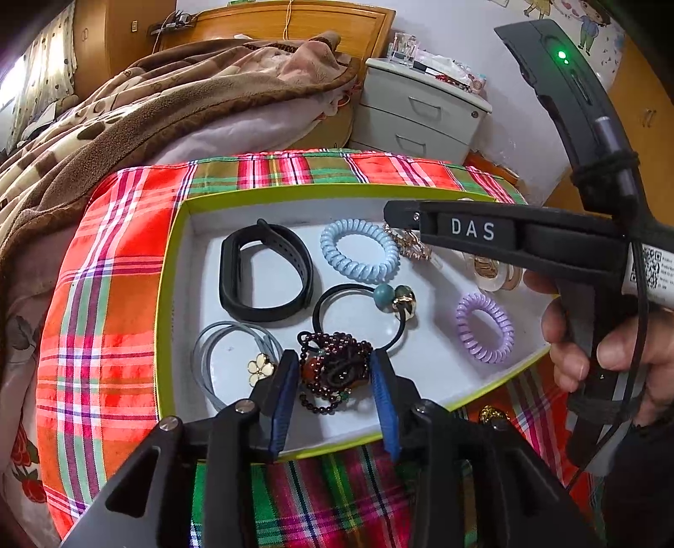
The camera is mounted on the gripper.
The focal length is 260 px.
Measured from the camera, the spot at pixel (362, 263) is 166 mm away.
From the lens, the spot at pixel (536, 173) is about 905 mm away.
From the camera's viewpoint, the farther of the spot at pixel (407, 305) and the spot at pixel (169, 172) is the spot at pixel (169, 172).
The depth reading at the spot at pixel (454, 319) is 161 mm.
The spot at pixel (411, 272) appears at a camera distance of 177 mm.
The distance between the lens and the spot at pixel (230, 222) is 163 mm.
